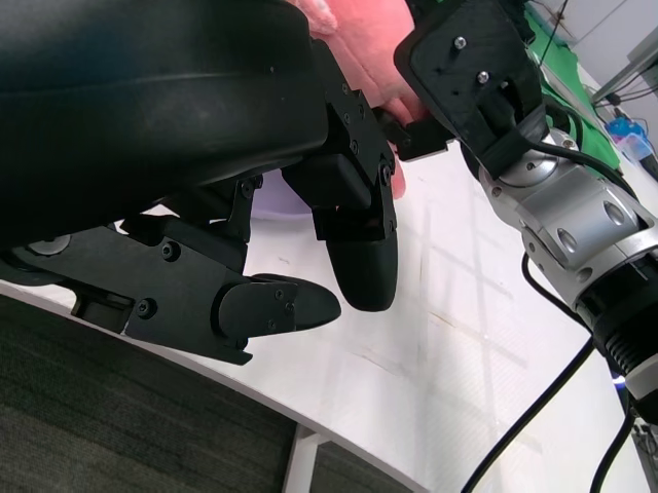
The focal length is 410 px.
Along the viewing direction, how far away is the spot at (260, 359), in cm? About 28.8 cm from the camera.
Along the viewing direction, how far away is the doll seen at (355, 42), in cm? About 29.3 cm from the camera.
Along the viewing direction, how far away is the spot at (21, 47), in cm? About 5.1 cm from the camera.
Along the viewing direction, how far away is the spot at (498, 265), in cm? About 55.2 cm from the camera.
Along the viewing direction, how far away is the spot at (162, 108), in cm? About 6.2 cm from the camera.
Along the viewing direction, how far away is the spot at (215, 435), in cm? About 91.0 cm from the camera.
